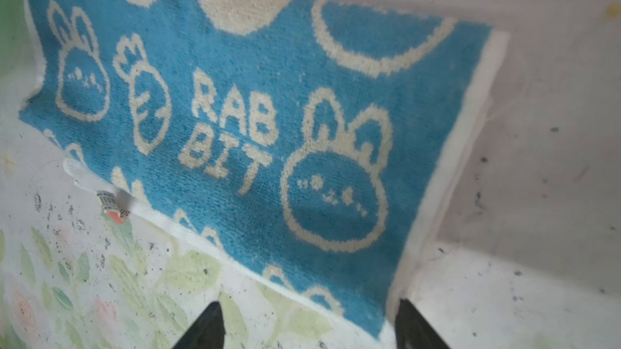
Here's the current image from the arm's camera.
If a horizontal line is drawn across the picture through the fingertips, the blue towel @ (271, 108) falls above it.
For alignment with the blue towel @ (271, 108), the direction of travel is left.
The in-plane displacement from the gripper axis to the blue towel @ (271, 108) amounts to 0.6 inches to the left and 2.1 inches up.
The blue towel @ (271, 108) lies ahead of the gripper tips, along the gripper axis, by 2.1 inches.
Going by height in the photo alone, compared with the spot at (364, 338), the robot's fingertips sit higher.
